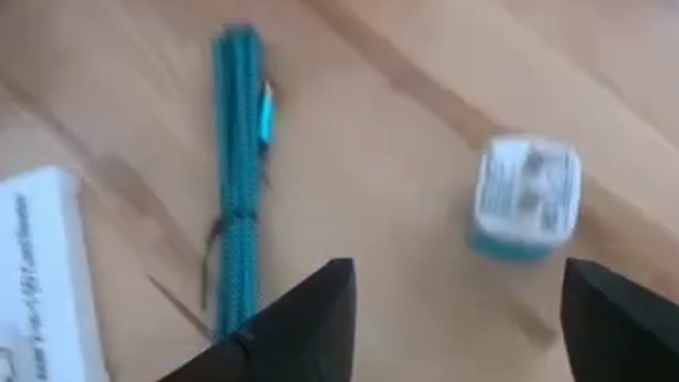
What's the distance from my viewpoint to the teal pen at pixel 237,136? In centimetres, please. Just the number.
23.0
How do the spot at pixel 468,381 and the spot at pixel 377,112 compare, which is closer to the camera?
spot at pixel 468,381
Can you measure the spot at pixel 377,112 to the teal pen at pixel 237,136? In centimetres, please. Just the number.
5.4
